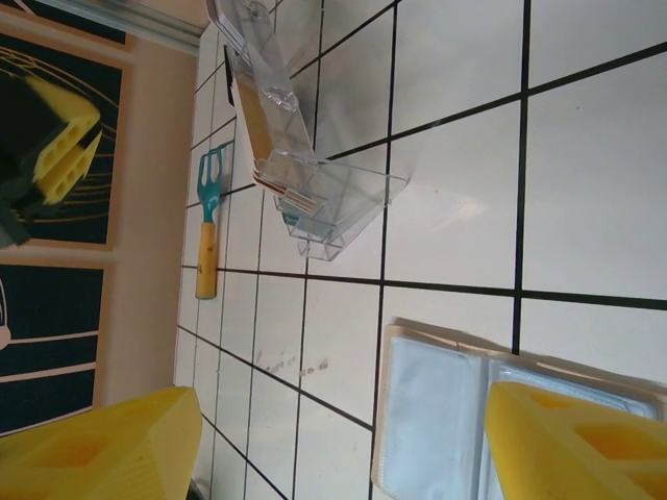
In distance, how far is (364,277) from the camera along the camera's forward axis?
0.30 m

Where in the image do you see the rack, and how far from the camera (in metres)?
(302,156), 0.267 metres

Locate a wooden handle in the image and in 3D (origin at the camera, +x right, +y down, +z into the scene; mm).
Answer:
(210, 230), at (-162, -31, 541)

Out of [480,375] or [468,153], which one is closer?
[480,375]

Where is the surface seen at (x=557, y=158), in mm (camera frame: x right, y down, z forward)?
(104, -44, 189)

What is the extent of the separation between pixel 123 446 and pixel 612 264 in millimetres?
182

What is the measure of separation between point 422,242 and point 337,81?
6.83 inches

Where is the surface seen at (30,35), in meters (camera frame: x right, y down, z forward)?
(-0.474, -0.342, 0.640)

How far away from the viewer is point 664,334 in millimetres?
152

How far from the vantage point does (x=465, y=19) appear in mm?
239

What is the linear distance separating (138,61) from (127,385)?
571mm

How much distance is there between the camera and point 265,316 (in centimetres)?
42.5

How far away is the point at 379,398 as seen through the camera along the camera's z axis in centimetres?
27.6

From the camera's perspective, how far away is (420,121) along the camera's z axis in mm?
263

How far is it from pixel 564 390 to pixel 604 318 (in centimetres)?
3.5

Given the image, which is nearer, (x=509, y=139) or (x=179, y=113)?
(x=509, y=139)

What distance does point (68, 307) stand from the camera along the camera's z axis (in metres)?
0.67

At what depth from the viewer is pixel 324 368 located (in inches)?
13.06

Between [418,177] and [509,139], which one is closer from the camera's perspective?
[509,139]
